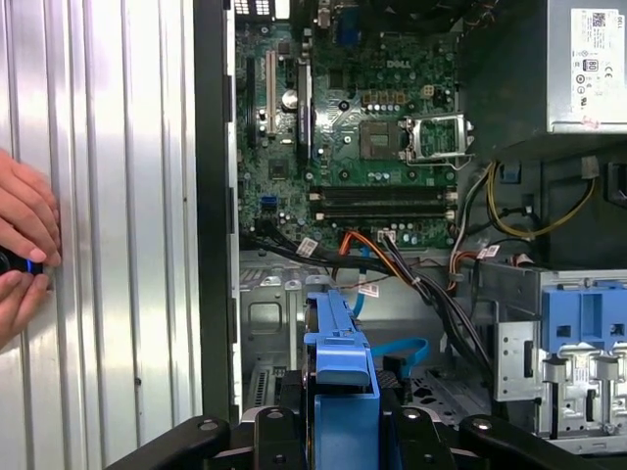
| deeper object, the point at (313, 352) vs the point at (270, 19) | The point at (270, 19). |
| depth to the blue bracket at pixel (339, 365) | 12.5 centimeters. |
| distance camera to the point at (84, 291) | 42.8 centimeters. |
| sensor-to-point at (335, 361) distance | 12.7 centimeters. |
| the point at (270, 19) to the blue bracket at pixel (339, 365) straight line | 39.9 centimeters. |
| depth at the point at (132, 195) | 42.9 centimeters. |
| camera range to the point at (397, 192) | 42.5 centimeters. |
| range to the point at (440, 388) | 40.3 centimeters. |
